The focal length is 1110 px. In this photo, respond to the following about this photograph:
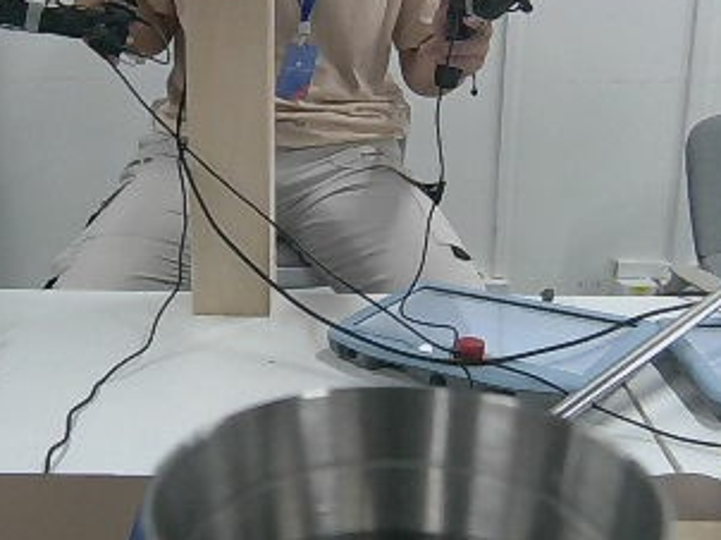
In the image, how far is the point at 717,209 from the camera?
6.661 ft

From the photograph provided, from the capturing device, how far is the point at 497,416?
0.359 m

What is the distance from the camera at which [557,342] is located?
115.5 cm

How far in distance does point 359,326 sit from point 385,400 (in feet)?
2.719

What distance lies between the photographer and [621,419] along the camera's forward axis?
3.443ft

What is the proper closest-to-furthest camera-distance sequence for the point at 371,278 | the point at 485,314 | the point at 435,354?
the point at 435,354 < the point at 485,314 < the point at 371,278

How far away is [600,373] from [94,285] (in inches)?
28.64

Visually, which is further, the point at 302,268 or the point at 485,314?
the point at 302,268

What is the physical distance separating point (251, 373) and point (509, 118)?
5.229 feet

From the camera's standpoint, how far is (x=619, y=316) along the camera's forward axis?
1233mm

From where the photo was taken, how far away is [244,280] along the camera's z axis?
1289 millimetres

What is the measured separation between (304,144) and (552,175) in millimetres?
1120

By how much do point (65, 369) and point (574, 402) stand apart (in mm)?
513

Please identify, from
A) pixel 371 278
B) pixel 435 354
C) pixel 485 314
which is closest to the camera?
pixel 435 354

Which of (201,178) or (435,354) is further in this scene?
(201,178)

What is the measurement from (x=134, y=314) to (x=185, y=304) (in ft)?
0.219

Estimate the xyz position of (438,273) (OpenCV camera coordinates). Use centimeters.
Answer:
(10.4, 0.5, 150.1)

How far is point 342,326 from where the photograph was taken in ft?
3.894

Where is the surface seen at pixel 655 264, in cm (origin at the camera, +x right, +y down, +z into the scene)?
(70.5, -1.5, 270.9)

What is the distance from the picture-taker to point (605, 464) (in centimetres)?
33.8

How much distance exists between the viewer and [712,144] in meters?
2.008

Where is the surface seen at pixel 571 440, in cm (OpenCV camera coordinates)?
(6.5, 5.2, 34.6)

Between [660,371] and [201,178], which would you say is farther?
[201,178]
